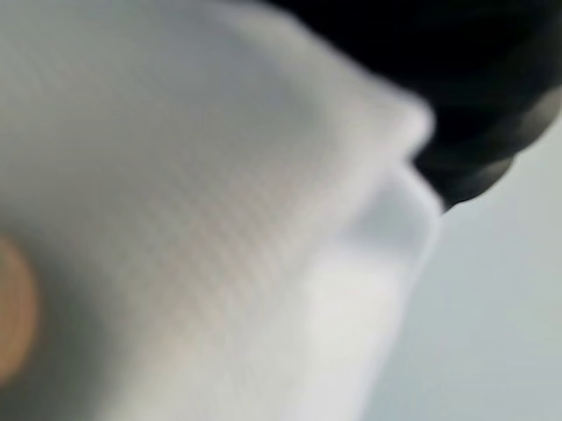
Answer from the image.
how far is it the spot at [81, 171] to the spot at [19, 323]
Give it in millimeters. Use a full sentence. From the spot at [81, 171] to the spot at [19, 323] it is 41 millimeters.
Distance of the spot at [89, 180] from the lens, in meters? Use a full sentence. The estimated depth of the spot at [89, 180] from the camera is 0.073 meters.
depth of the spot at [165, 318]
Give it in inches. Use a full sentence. The spot at [165, 318] sits 2.9 inches from the camera.
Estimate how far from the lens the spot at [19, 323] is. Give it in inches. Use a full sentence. The spot at [19, 323] has a depth from the camera of 2.7 inches.
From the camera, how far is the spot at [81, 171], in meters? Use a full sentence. The spot at [81, 171] appears at a camera distance of 0.073 meters.
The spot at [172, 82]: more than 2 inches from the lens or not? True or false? true
